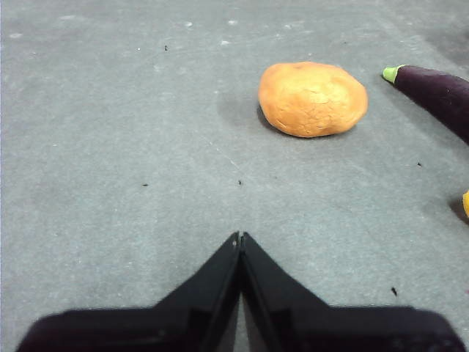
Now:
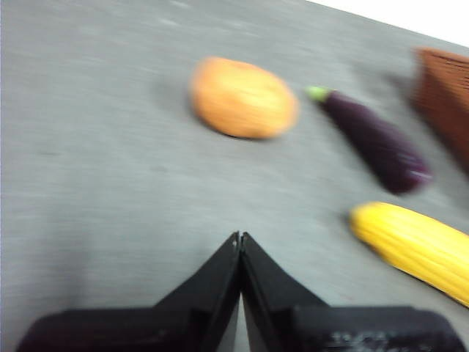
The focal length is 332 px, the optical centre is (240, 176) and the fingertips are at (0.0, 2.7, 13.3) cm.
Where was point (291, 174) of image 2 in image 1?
[376, 165]
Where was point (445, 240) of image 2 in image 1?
out of view
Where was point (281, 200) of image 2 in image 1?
[370, 195]
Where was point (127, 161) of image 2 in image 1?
[209, 180]
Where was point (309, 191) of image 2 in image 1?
[400, 180]
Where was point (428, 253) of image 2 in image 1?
out of view
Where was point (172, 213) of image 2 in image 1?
[259, 222]
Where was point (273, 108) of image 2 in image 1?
[344, 100]
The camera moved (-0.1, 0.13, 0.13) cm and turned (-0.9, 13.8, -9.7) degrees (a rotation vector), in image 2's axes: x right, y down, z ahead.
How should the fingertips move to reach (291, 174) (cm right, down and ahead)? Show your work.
Match in image 1: (376, 165)
Lens distortion: small
With the camera's turn undone = (376, 165) rotated by (0.9, -13.8, 9.7) degrees = (290, 176)
Shift in y = 176 - 174 = 2 px, too small to triangulate
Depth by eye ≈ 29.0 cm
Right of the camera = (x - centre x) × depth / focal length = (291 - 240) × 29.0 / 332 = 4.5 cm
Down from the camera = (y - centre y) × depth / focal length = (174 - 176) × 29.0 / 332 = -0.2 cm
Offset = (right, down, depth) - fingertips = (4.5, -0.2, 29.0) - (0.0, 2.7, 13.3) = (4.5, -2.9, 15.7) cm
If I closed now, would that point be between the fingertips? no
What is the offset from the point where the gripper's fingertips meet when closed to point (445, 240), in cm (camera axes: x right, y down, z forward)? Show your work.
Match in image 1: out of view, so can't triangulate
Depth by eye ≈ 23.0 cm
Right of the camera = (x - centre x) × depth / focal length = (445 - 240) × 23.0 / 332 = 14.2 cm
Down from the camera = (y - centre y) × depth / focal length = (240 - 176) × 23.0 / 332 = 4.4 cm
Offset = (right, down, depth) - fingertips = (14.2, 4.4, 23.0) - (0.0, 2.7, 13.3) = (14.2, 1.7, 9.7) cm
If I closed now, would that point be between the fingertips? no
